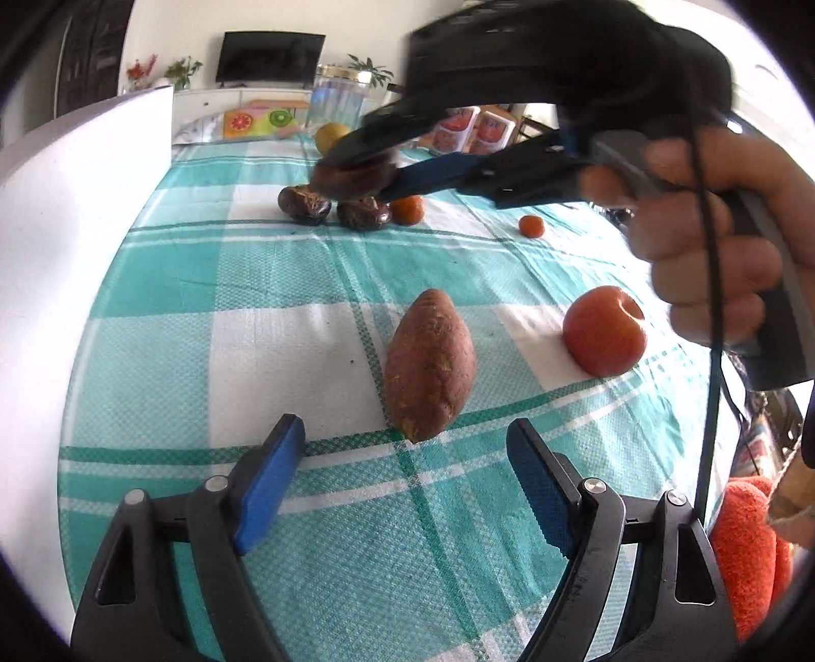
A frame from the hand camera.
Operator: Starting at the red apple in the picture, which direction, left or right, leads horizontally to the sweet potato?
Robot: left
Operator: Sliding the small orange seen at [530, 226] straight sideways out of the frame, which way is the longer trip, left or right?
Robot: left
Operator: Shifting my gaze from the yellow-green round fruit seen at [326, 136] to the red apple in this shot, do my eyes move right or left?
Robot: right
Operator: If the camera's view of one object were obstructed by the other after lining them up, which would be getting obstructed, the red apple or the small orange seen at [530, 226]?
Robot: the small orange
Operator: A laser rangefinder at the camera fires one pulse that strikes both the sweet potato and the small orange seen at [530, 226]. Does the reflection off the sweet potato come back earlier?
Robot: yes
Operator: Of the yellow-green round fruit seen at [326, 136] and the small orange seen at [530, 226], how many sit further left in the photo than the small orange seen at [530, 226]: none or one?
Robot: one
